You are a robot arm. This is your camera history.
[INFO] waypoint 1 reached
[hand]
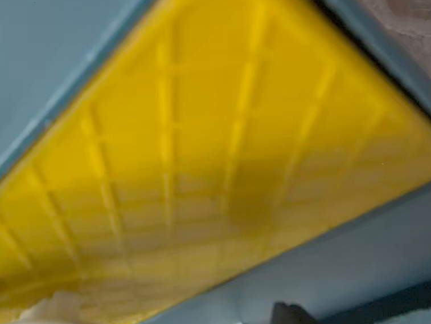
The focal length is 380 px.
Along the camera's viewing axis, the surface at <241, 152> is 3 in out.
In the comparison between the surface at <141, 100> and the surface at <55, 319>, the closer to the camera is the surface at <141, 100>.
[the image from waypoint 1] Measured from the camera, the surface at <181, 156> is 3 in away.
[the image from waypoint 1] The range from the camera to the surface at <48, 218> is 3 in.
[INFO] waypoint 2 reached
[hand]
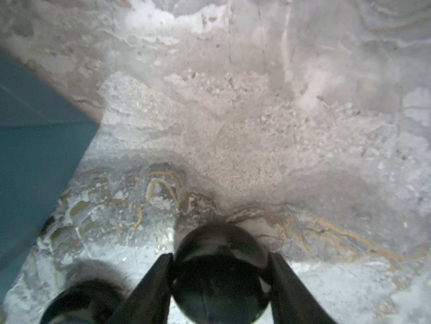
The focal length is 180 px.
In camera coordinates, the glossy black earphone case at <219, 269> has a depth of 3 in.
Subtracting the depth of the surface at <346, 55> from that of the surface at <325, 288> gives 1 in.
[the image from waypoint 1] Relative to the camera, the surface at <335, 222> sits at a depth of 4 in.
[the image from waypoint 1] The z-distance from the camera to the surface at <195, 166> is 3 in.
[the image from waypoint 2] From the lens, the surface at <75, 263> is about 5 in away.
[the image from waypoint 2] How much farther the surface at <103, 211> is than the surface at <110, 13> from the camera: 1 in.
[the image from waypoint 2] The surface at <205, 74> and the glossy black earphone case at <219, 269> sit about 3 in from each other.
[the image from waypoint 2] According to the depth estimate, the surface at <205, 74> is 3 in from the camera.
